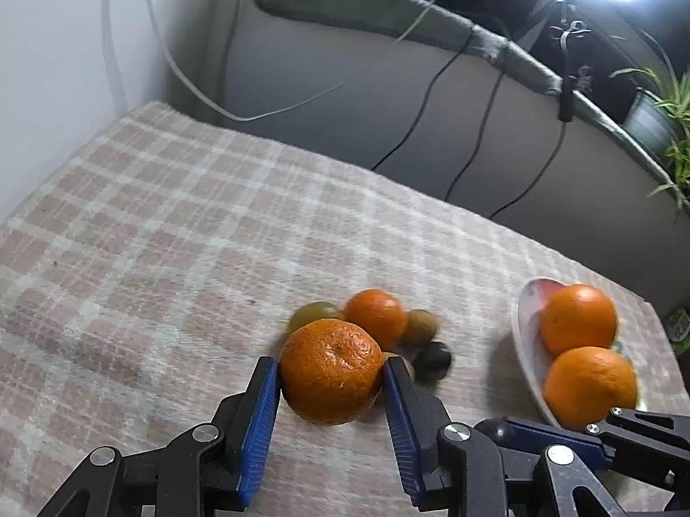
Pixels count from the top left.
1. For my lab report, what is the width of the large orange mandarin at (330, 364)? Use a full sentence.
The real width of the large orange mandarin at (330, 364) is roughly 3.4cm.
2. farther from camera: the large orange mandarin at (330, 364) or the small orange fruit at (374, 310)? Use a full sentence.
Between the large orange mandarin at (330, 364) and the small orange fruit at (374, 310), the object deeper in the scene is the small orange fruit.
